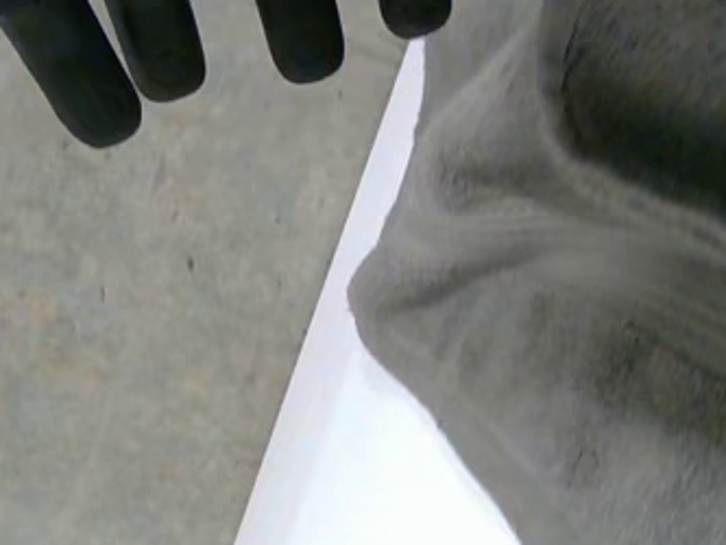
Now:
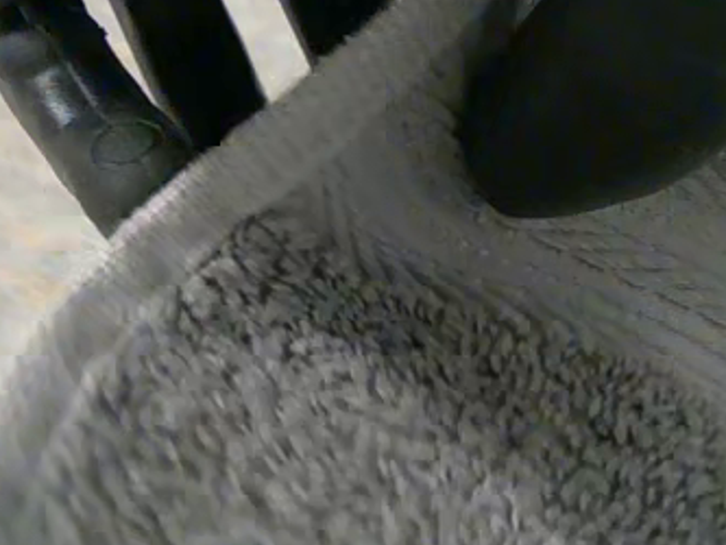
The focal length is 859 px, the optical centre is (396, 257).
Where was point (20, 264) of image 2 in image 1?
[24, 341]
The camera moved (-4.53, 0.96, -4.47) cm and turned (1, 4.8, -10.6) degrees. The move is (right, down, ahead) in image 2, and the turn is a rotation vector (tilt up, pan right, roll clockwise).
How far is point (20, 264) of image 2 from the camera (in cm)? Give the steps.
Match in image 1: (24, 341)
Lens distortion: small
Without the rotation = (24, 341) rotated by (-1, -4.8, 10.6) degrees = (-76, 280)
Parallax in x = -76 − 20 = -96 px
Pixels from centre = -76 − 396 = -472 px
Depth = (focal length × move right − pixels from centre × move ahead) / parallax = (859 × (-4.53) − (-472) × (-4.47)) / (-96) = (-3891.27 − 2109.84) / (-96) = -6001.11 / (-96) = 62.5 cm
